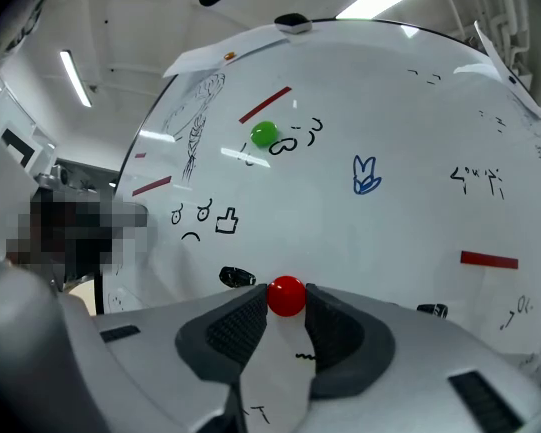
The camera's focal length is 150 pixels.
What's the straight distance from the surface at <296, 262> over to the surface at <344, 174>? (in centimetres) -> Best guess: 8.3 cm.
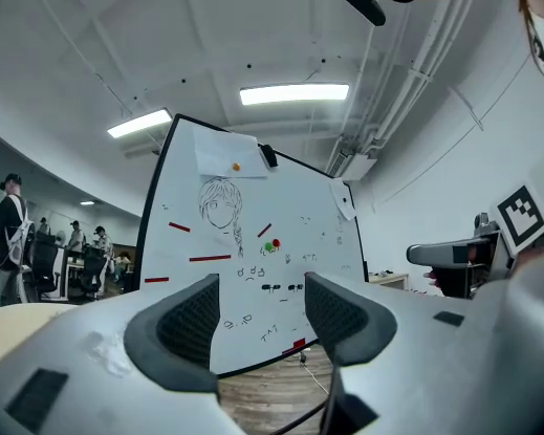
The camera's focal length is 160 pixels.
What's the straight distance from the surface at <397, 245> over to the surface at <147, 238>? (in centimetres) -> Best guess: 356.4 cm.
